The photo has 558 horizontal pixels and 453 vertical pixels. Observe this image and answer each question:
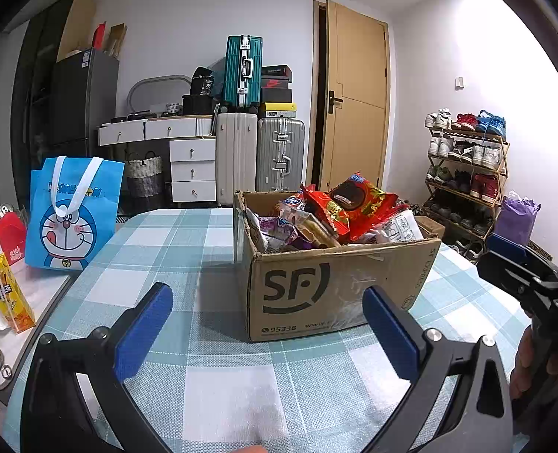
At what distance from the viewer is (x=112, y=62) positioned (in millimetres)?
1538

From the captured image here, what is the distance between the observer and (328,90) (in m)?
2.28

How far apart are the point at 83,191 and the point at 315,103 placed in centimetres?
257.4

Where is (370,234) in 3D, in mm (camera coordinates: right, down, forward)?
(118, 10, 279)

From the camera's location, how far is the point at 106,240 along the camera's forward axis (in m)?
0.49

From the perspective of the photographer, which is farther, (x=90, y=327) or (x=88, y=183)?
(x=88, y=183)

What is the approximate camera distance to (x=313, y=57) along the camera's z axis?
214.6 centimetres

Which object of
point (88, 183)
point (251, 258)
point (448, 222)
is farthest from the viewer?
point (448, 222)

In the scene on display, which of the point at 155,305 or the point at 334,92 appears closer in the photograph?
the point at 155,305

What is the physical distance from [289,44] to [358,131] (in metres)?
1.38

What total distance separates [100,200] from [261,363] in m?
0.56

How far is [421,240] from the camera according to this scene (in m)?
0.25

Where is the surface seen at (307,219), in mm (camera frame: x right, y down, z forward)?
(33, -8, 261)

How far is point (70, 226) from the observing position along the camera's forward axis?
413mm

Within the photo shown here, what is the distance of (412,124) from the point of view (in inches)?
92.57

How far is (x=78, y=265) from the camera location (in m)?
0.44

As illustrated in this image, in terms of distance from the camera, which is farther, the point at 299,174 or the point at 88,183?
the point at 299,174

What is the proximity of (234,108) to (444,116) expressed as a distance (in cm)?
214.1

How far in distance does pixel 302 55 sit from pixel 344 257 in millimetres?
2786

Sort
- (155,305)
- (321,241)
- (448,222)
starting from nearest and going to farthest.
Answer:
(155,305) → (321,241) → (448,222)

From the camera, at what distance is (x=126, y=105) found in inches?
74.03

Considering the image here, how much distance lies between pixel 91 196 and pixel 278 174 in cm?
186.1

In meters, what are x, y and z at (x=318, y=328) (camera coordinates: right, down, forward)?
(0.051, 0.129, 0.266)
